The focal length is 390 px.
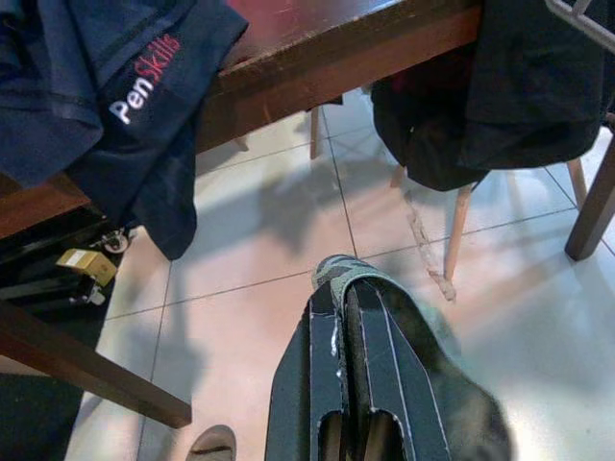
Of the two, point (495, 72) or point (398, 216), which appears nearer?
point (495, 72)

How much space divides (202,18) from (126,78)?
82mm

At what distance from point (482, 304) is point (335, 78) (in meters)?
0.647

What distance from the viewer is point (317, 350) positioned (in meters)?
0.078

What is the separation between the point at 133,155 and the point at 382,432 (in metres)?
0.313

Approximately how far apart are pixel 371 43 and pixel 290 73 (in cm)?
8.1

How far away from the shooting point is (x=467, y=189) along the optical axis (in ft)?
2.464

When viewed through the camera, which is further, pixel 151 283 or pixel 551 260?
pixel 151 283

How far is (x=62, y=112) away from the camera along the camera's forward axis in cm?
26.5

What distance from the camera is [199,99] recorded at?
315mm

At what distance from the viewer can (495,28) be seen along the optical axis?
366 millimetres

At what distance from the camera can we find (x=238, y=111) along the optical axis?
370mm

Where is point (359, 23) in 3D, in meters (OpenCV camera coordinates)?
(0.044, -0.183, 0.341)

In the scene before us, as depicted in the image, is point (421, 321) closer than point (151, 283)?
Yes

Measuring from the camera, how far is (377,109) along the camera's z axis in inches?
30.26

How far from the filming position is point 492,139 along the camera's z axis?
448 mm

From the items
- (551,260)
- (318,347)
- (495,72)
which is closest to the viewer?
(318,347)

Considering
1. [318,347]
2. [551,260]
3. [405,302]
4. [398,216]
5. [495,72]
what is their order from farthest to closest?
[398,216], [551,260], [495,72], [405,302], [318,347]

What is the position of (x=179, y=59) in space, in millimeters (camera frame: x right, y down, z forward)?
(-104, -135, 305)

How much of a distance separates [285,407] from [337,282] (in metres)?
0.038

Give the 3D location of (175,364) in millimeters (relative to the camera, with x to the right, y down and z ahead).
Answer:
(-331, 330, 946)

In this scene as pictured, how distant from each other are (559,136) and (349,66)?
0.257 m

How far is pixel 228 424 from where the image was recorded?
0.817 m
